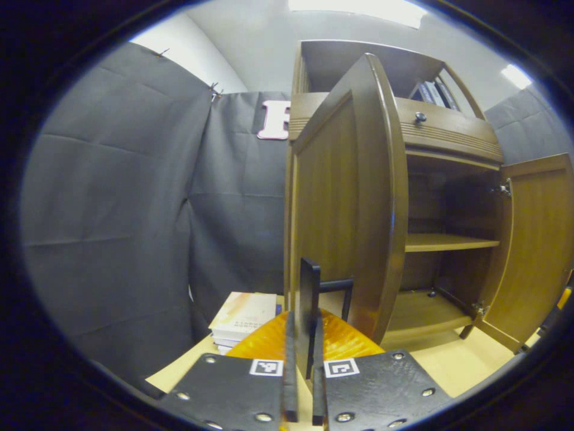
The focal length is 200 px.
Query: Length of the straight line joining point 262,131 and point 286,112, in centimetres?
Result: 10.9
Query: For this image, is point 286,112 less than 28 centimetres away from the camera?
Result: No
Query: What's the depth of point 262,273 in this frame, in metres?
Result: 0.483
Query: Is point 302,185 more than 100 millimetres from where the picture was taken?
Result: Yes
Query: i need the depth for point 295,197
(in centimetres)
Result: 21.2
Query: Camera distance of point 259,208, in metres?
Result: 0.493
